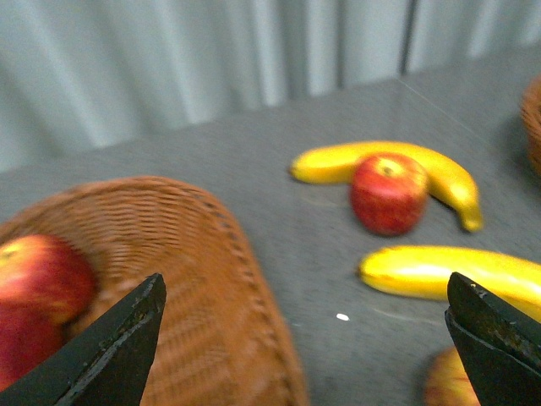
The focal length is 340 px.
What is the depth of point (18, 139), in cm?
47.7
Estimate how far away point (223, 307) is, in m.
0.25
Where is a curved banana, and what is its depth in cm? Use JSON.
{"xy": [412, 271], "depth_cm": 25.7}
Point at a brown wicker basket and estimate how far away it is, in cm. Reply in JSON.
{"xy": [226, 351], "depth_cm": 23.9}
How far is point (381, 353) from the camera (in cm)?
24.5
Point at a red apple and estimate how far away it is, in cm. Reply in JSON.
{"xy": [46, 277], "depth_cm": 24.1}
